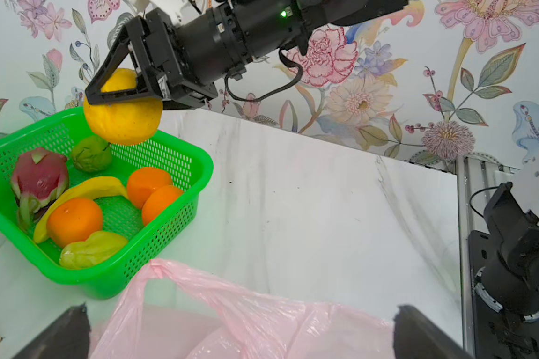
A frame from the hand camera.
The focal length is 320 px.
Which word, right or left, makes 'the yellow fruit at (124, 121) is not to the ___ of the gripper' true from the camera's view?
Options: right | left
right
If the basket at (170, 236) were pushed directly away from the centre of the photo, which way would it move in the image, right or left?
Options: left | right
left
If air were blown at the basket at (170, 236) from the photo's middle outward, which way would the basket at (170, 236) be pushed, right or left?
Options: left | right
left
